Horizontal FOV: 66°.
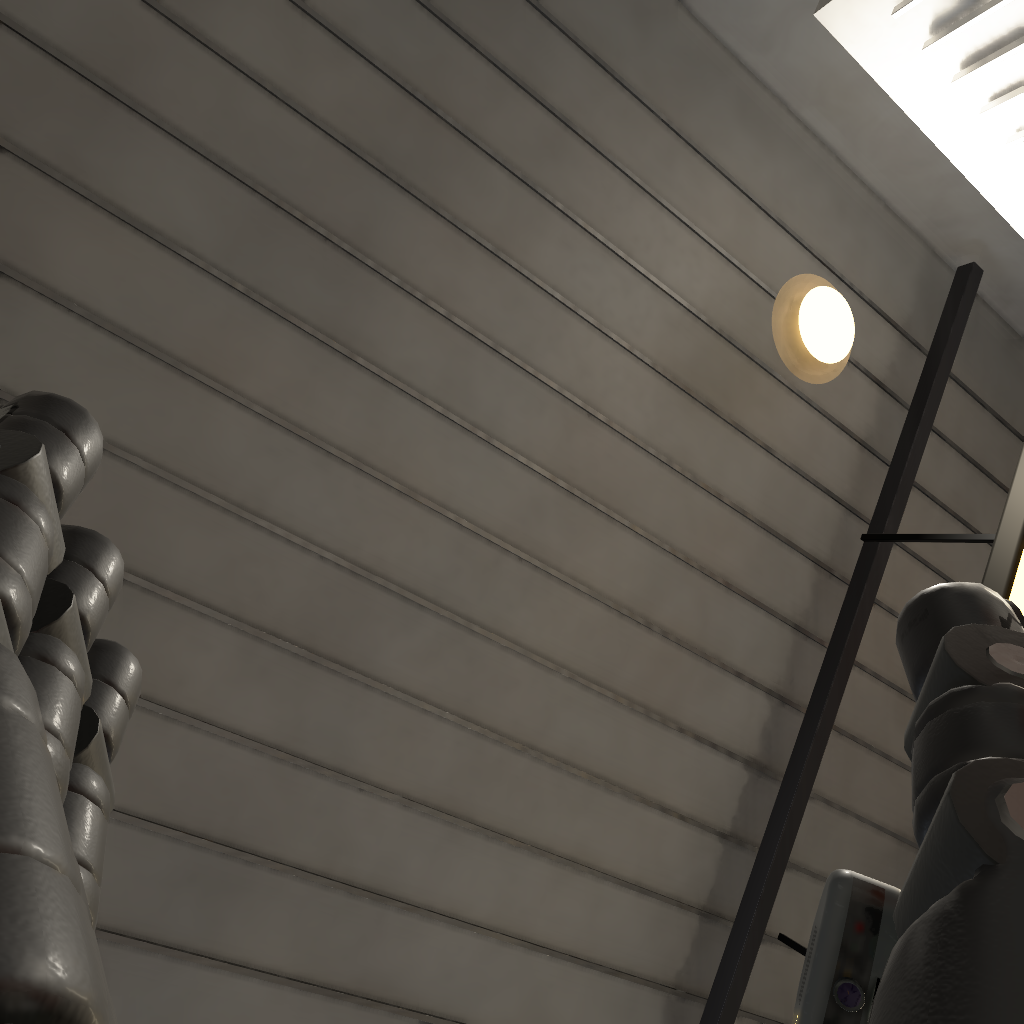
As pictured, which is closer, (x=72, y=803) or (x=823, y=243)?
(x=72, y=803)

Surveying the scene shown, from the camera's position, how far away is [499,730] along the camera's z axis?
4142mm

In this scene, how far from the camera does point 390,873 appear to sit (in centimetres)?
386.5

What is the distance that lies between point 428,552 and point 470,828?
144.2 cm

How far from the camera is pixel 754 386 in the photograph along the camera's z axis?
4.98m

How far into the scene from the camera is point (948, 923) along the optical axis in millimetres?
74

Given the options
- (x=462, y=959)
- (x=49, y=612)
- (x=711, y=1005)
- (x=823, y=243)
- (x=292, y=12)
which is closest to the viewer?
(x=49, y=612)

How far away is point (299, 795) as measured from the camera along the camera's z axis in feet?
12.08

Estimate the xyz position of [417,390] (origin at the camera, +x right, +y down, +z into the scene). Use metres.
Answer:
(-0.482, -0.619, 3.989)

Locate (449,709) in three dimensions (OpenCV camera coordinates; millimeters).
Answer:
(-321, 1015, 4022)

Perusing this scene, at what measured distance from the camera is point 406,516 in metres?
3.95

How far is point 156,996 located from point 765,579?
390.7 centimetres

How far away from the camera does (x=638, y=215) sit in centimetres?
461.8

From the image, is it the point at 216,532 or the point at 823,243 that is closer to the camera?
the point at 216,532

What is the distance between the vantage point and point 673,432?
15.387ft

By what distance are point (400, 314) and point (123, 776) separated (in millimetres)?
2478

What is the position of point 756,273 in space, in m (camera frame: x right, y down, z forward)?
(1.565, -1.527, 5.010)

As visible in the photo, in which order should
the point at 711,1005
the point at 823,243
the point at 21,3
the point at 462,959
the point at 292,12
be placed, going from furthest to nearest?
1. the point at 823,243
2. the point at 711,1005
3. the point at 462,959
4. the point at 292,12
5. the point at 21,3

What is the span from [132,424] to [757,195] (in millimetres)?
3975

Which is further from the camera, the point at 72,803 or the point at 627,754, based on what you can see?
the point at 627,754

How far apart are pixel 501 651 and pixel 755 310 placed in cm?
272.3

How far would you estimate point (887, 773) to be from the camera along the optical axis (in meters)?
5.42

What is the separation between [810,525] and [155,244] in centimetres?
413.4
